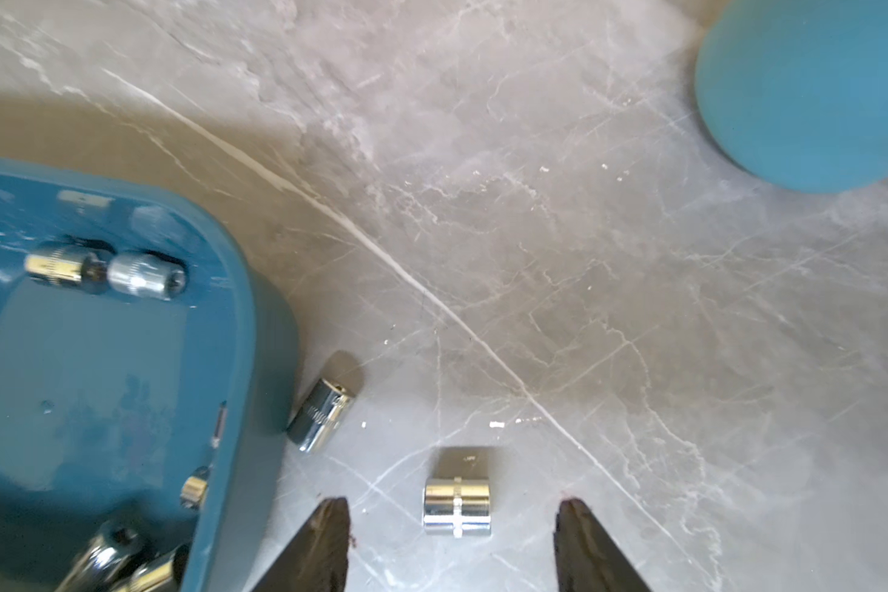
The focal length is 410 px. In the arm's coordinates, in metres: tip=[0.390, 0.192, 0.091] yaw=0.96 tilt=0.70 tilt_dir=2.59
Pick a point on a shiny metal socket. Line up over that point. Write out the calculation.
Shiny metal socket: pixel (458, 502)
Spot straight below the gripper: (452, 463)
Error right in the image ≈ 0.002 m
Error up in the image ≈ -0.010 m
Image right, in the arm's axes = (cos(yaw), sin(yaw)) = (cos(0.96), sin(0.96)) = (0.574, 0.819)
Image up, in the arm's axes = (-sin(yaw), cos(yaw)) = (-0.819, 0.574)
Move = error right · image right + error up · image up = 0.002 · (0.574, 0.819) + (-0.010) · (-0.819, 0.574) = (0.009, -0.004) m
New position = tip + move = (0.390, 0.192) + (0.009, -0.004) = (0.399, 0.188) m
Distance to move = √(0.009² + (-0.004)²) = 0.010 m
Already lined up (within 0.02 m)? 0.010 < 0.02, so yes
